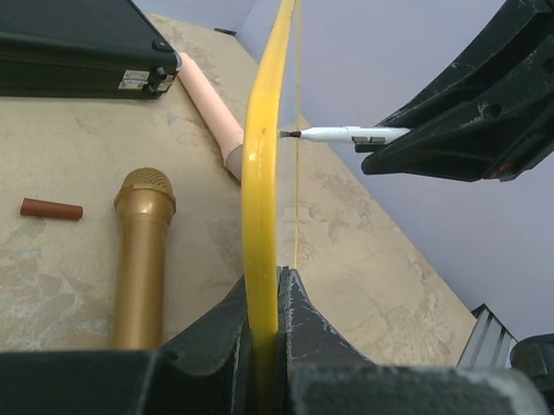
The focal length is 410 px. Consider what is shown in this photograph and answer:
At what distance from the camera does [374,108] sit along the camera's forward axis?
2.409 feet

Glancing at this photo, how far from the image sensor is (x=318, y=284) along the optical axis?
0.459 metres

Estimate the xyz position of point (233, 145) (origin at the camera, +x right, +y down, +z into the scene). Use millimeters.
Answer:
(-51, -72, 483)

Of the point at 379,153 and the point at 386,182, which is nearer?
the point at 379,153

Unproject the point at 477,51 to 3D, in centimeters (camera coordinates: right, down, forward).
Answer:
(11.2, -8.8, 22.4)

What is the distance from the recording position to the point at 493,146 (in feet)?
0.781

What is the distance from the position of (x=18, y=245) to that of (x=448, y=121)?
29.3 cm

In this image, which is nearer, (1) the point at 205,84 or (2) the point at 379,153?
(2) the point at 379,153

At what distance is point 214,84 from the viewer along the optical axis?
63.6cm

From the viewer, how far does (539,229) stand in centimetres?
60.9

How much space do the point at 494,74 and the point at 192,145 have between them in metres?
0.349

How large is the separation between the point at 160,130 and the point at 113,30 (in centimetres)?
11.1

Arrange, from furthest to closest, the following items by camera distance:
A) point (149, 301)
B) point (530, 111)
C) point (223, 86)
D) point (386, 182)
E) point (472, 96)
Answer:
point (386, 182) → point (223, 86) → point (149, 301) → point (472, 96) → point (530, 111)

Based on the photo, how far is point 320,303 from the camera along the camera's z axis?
0.439m

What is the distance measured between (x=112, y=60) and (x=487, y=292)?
64.2 cm

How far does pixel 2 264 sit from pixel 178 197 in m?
0.172

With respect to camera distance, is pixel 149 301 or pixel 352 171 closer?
pixel 149 301

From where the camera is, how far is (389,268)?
1.917 feet

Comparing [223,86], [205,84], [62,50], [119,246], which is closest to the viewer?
[119,246]

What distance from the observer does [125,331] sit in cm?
26.2

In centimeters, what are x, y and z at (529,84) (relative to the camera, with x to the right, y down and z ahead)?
(12.5, -6.1, 19.6)

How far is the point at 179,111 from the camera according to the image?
0.525m

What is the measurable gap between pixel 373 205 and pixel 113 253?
0.476 metres
